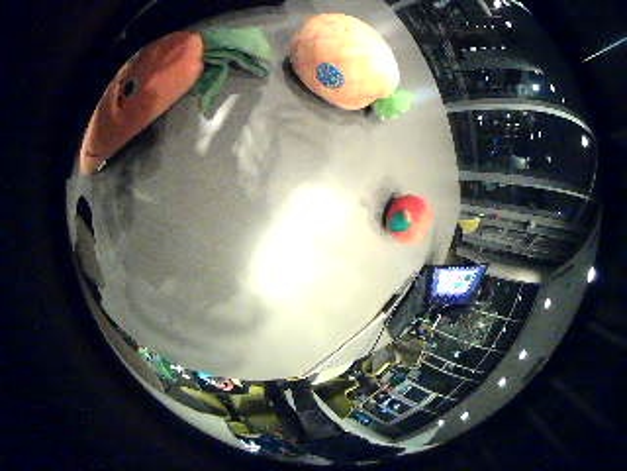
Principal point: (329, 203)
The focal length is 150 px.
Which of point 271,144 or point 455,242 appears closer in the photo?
point 271,144

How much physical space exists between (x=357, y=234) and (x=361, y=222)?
0.058 feet

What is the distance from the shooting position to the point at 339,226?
0.181 metres

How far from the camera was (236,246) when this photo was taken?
0.111 metres

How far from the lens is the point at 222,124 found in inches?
3.67

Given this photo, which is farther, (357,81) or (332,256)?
(332,256)

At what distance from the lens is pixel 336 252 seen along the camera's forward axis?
0.596 ft

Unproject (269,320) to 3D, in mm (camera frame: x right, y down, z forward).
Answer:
(-76, 148, 133)

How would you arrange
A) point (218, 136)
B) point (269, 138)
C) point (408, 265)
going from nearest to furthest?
point (218, 136)
point (269, 138)
point (408, 265)

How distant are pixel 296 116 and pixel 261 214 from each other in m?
0.099

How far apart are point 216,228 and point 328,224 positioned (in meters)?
0.115

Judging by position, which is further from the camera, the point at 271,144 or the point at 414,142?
the point at 414,142

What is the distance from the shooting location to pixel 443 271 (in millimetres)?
402

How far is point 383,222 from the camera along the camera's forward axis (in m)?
0.238

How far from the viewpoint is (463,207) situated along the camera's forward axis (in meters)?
2.481

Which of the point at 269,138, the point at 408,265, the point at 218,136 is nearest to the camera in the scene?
the point at 218,136

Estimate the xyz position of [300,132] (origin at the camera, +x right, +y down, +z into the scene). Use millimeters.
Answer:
(-31, -64, 136)

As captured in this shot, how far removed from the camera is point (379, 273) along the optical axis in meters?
0.257

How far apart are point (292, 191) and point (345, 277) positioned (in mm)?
151

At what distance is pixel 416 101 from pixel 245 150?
1.218 feet

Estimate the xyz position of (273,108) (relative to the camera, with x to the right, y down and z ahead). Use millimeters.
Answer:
(-54, -81, 116)

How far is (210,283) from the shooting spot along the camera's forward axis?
0.316ft

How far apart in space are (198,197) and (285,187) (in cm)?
7.6
